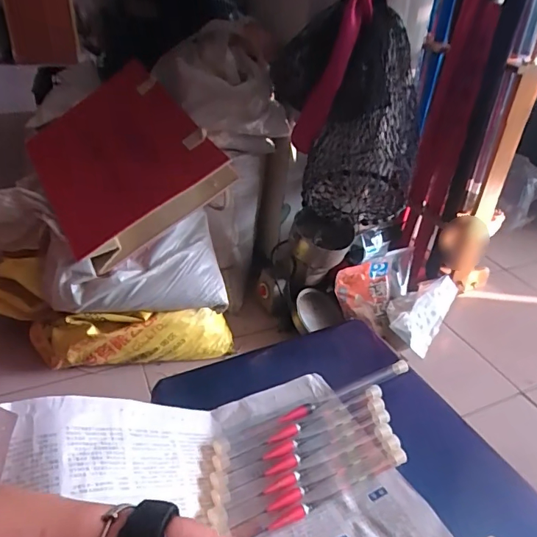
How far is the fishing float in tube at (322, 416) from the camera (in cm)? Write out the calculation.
Opposite edges: (210, 414), (389, 412)
Actual size ~ 19.9 cm
Apparent size = sqrt((389 - 210)**2 + (414 - 412)**2) = 179 px
Focal length ~ 460 px
Depth = focal length * actual size / apparent size = 460 * 19.9 / 179 = 51.1 cm
